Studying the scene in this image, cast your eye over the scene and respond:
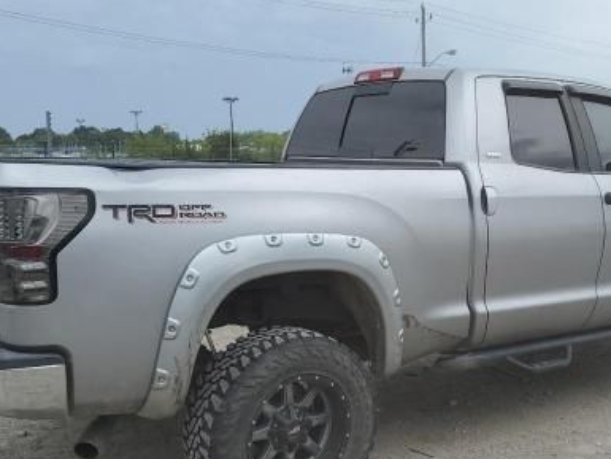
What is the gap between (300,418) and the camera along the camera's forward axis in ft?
10.8

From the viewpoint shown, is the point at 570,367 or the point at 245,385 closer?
the point at 245,385

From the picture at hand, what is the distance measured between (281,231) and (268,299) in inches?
23.0

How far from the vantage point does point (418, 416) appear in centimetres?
469

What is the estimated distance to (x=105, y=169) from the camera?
2.95 meters

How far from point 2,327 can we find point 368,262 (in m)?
1.40

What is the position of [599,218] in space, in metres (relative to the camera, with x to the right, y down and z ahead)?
(1.54, -0.06, 4.24)

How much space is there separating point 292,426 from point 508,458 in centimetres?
134

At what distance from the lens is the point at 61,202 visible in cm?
283

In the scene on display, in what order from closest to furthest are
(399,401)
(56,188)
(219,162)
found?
(56,188) < (219,162) < (399,401)

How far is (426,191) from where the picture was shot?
363cm

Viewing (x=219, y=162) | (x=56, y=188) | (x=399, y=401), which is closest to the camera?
(x=56, y=188)

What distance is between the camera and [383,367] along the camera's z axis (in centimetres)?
363

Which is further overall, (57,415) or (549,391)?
(549,391)

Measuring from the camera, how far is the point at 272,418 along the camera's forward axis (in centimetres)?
323

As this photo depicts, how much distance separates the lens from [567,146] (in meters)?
4.33

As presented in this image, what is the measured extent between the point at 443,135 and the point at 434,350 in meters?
1.03

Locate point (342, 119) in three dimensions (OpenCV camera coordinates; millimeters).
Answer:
(212, -623, 4756)

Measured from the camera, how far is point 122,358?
296 centimetres

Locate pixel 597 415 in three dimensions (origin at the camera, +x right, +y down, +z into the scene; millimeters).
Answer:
(1692, 1075, 4617)

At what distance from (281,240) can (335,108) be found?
185 centimetres

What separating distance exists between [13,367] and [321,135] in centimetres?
255

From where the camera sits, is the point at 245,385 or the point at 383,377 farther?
the point at 383,377
